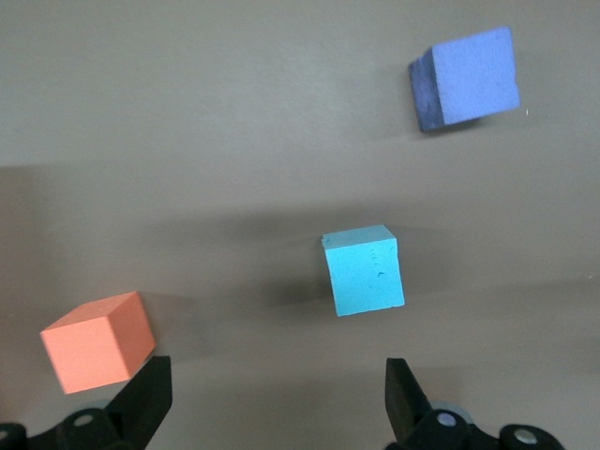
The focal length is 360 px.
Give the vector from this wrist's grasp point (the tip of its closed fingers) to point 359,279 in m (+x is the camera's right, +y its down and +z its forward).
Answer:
(0.057, -0.021, 0.134)

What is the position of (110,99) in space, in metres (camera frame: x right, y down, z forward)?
(-0.176, -0.118, 0.329)

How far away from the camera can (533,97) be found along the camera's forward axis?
32.9 centimetres

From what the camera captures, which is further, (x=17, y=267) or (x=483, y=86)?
(x=17, y=267)

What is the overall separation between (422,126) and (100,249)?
0.329 meters

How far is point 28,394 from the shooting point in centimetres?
38.7

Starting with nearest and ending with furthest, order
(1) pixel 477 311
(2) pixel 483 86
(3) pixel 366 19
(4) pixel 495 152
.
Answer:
(2) pixel 483 86 < (3) pixel 366 19 < (4) pixel 495 152 < (1) pixel 477 311

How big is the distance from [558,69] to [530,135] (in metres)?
0.060

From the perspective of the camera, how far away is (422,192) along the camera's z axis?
0.346 m

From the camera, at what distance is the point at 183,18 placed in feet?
1.037

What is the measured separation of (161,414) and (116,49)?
1.032ft

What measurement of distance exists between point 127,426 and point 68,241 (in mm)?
301

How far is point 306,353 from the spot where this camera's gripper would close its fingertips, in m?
0.225

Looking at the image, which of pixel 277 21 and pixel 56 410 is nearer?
pixel 277 21

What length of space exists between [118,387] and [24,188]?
0.223m

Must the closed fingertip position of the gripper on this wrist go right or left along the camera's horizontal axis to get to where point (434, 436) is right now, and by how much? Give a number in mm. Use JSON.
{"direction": "right", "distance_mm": 46}

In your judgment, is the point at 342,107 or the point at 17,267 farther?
the point at 17,267

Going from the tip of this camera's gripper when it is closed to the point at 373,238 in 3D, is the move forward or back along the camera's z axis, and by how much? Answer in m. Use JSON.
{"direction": "forward", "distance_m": 0.140}

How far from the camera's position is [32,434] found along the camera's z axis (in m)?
0.397

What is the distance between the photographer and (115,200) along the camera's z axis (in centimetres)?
34.7

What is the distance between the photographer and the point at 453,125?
334mm

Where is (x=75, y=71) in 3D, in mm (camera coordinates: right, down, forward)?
(-205, -142, 324)

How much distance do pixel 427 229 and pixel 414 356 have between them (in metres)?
0.136

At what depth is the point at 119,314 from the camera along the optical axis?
1.076 ft

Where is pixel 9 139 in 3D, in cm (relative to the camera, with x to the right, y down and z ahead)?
(-27.3, -8.4, 33.6)

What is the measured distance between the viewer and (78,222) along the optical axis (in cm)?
35.1

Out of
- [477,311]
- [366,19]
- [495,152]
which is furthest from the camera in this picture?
[477,311]
